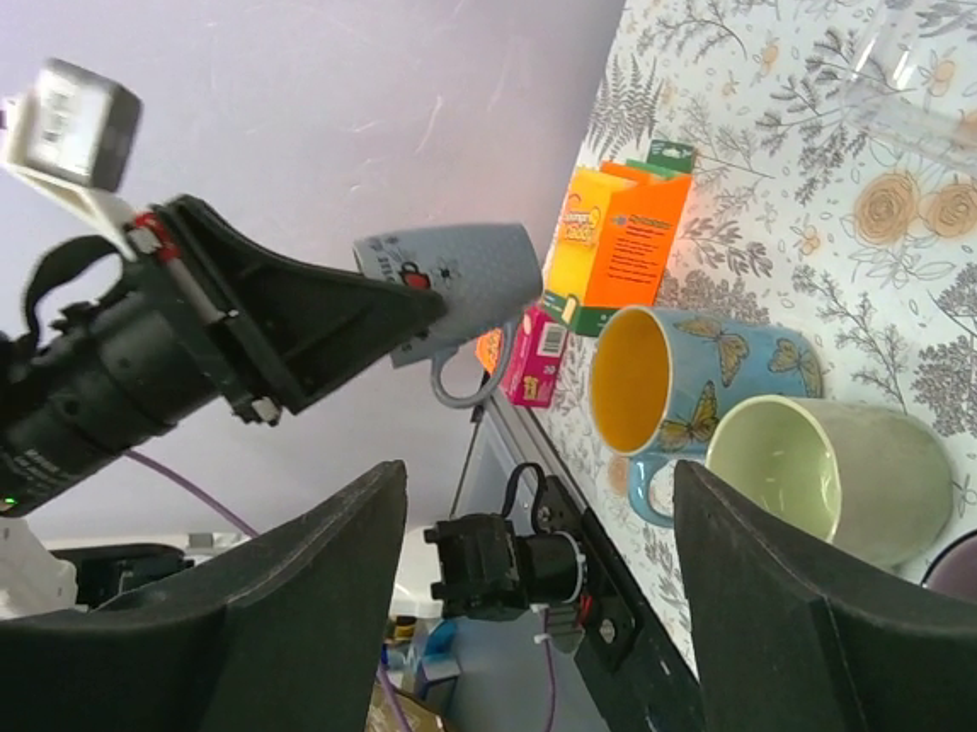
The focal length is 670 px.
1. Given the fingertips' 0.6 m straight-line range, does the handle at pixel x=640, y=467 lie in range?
yes
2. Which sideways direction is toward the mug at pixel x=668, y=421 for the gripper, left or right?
right
